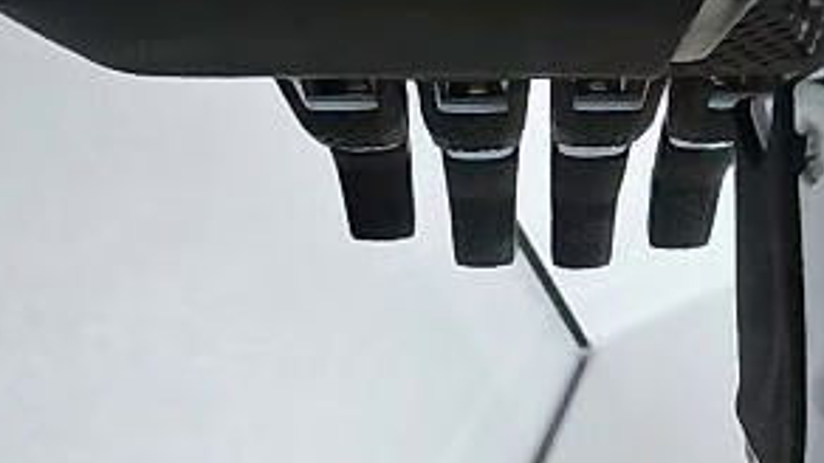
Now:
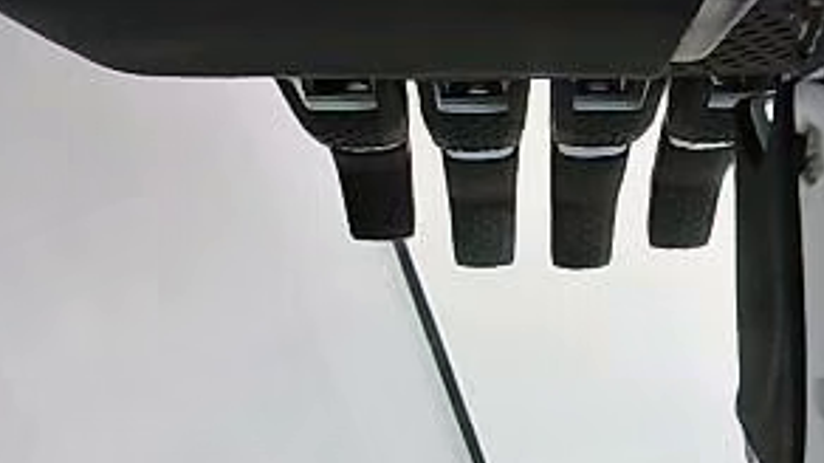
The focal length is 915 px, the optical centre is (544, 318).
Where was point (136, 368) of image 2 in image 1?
[197, 224]
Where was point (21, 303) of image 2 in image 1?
[70, 173]
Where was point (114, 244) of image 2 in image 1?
[146, 105]
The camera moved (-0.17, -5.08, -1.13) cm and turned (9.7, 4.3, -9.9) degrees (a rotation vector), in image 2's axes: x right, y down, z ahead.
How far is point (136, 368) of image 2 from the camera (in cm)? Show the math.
Match in image 1: (197, 224)
Lens distortion: small
Corrected for the turn = (197, 224) rotated by (-9.7, -4.3, 9.9) degrees = (128, 312)
Disparity in y = 312 - 368 = -56 px
Pixels from centre = 312 - 318 = -6 px
Depth = (focal length × move down - pixels from centre × move ahead) / disparity = (915 × (-5.08) - (-6) × (-1.13)) / (-56) = (-4648.2 - 6.78) / (-56) = -4654.98 / (-56) = 83.1 cm
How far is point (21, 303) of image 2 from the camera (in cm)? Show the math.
Match in image 1: (70, 173)
Lens distortion: small
Corrected for the turn = (70, 173) rotated by (-9.7, -4.3, 9.9) degrees = (10, 239)
Disparity in y = 239 - 303 = -64 px
Pixels from centre = 239 - 318 = -79 px
Depth = (focal length × move down - pixels from centre × move ahead) / disparity = (915 × (-5.08) - (-79) × (-1.13)) / (-64) = (-4648.2 - 89.27) / (-64) = -4737.47 / (-64) = 74.0 cm
